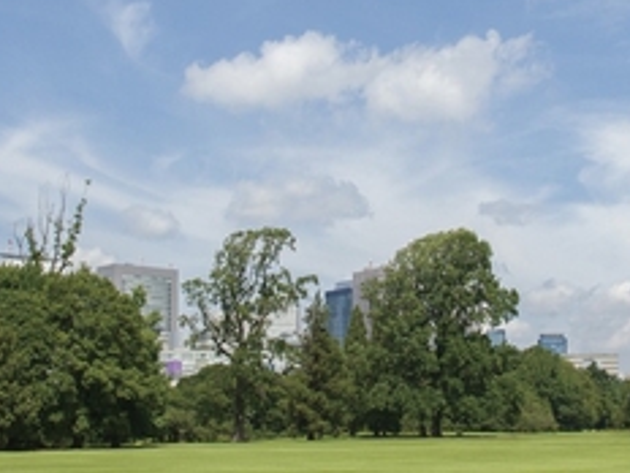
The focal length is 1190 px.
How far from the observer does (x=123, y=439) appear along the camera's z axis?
76814 millimetres

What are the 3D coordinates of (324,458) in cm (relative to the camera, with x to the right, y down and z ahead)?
(40, 959, 5295)

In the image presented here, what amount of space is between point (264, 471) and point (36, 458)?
741 inches

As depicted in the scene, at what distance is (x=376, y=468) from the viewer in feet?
136

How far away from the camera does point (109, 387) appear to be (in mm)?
72422

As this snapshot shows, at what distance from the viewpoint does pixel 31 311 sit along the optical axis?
73.4 metres

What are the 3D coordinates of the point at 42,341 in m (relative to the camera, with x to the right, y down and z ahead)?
(-16.38, 6.22, 71.94)

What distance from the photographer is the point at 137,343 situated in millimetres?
76016

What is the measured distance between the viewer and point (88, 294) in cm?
7584

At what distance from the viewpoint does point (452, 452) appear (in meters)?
58.5

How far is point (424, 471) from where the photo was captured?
3932cm

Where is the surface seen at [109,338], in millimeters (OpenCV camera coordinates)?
(-12827, 6310, 75015)

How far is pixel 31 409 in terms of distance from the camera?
224 ft
